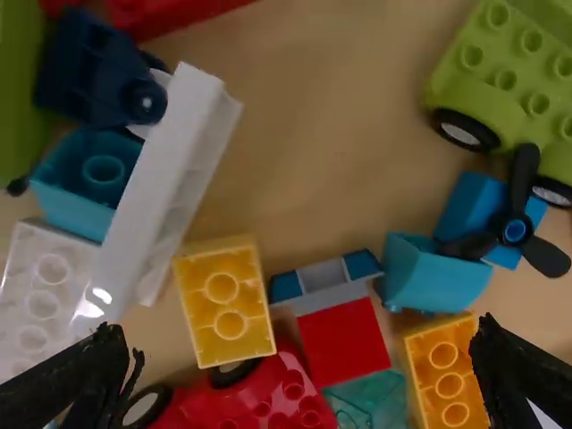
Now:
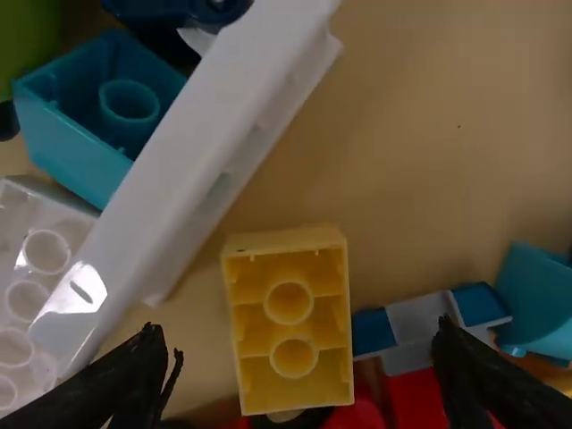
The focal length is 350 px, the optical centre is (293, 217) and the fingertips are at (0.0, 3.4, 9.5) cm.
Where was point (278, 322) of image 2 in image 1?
[216, 302]
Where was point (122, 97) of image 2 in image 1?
[98, 168]
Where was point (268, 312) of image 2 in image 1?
[208, 295]
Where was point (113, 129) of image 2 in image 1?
[96, 190]
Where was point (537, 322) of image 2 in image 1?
[398, 282]
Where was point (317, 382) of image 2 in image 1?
[248, 340]
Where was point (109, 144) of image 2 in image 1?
[97, 202]
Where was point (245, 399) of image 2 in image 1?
[200, 357]
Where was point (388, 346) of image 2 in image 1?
[297, 295]
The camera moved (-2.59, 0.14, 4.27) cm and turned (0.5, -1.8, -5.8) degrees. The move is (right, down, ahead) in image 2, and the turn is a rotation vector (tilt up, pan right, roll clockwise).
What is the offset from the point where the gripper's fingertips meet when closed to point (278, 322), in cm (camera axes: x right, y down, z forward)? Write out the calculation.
In image 1: (216, 302)
Lens distortion: small
Corrected for the turn = (216, 302) rotated by (-0.5, 1.8, 5.8) degrees = (219, 297)
Shift in x = 219 - 278 = -59 px
Pixels from centre = 219 - 293 = -74 px
Depth = (focal length * move right - pixels from centre * move ahead) / shift = (350 * (-2.59) - (-74) * 4.27) / (-59) = (-906.5 - (-315.98)) / (-59) = -590.52 / (-59) = 10.0 cm
Right of the camera = (x - centre x) * depth / focal length = (278 - 293) * 10.0 / 350 = -0.4 cm
Down from the camera = (y - centre y) * depth / focal length = (322 - 217) * 10.0 / 350 = 3.0 cm
From the fingertips = (right, down, depth) - fingertips = (-0.4, 3.0, 10.0) - (0.0, 3.4, 9.5) = (-0.4, -0.4, 0.5) cm
Is that point where the fingertips would close? maybe
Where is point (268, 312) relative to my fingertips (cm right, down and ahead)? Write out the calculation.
In image 1: (208, 295)
Lens distortion: small
Corrected for the turn = (208, 295) rotated by (-0.5, 1.8, 5.8) degrees = (212, 289)
Shift in x = 212 - 268 = -56 px
Pixels from centre = 212 - 293 = -81 px
Depth = (focal length * move right - pixels from centre * move ahead) / shift = (350 * (-2.59) - (-81) * 4.27) / (-56) = (-906.5 - (-345.87)) / (-56) = -560.63 / (-56) = 10.0 cm
Right of the camera = (x - centre x) * depth / focal length = (268 - 293) * 10.0 / 350 = -0.7 cm
Down from the camera = (y - centre y) * depth / focal length = (312 - 217) * 10.0 / 350 = 2.7 cm
From the fingertips = (right, down, depth) - fingertips = (-0.7, 2.7, 10.0) - (0.0, 3.4, 9.5) = (-0.7, -0.7, 0.5) cm
Is that point where the fingertips would close? maybe
